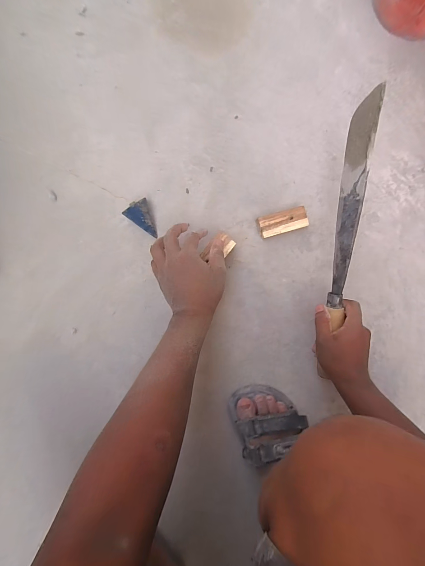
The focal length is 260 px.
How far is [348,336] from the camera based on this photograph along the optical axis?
37.7 cm

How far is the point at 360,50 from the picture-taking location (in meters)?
0.46

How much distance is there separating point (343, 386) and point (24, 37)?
0.77m

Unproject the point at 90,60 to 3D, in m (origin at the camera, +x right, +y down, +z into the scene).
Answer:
(-0.213, -0.389, 0.457)

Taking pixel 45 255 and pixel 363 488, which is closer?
pixel 363 488

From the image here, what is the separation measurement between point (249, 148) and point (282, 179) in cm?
8.0

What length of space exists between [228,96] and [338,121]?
199 millimetres

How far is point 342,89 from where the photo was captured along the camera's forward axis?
46.4 centimetres

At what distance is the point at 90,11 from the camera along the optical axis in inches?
17.71

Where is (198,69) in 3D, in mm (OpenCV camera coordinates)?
(-25, -378, 464)

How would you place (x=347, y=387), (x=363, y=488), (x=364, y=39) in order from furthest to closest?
(x=364, y=39) > (x=347, y=387) > (x=363, y=488)

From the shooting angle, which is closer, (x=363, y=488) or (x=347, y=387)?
(x=363, y=488)

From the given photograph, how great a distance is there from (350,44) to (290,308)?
477mm

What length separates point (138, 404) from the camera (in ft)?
0.91

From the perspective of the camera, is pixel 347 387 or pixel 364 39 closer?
pixel 347 387

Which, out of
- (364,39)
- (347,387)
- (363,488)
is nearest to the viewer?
(363,488)

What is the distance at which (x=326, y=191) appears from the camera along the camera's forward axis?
1.518 feet

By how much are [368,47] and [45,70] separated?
0.57 meters

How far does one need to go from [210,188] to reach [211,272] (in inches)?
7.72

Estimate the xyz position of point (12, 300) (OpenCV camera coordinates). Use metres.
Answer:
(-0.355, 0.032, 0.466)

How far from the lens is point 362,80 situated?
465mm

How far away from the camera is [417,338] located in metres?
0.47

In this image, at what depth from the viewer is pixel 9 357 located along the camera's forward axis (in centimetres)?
48.4
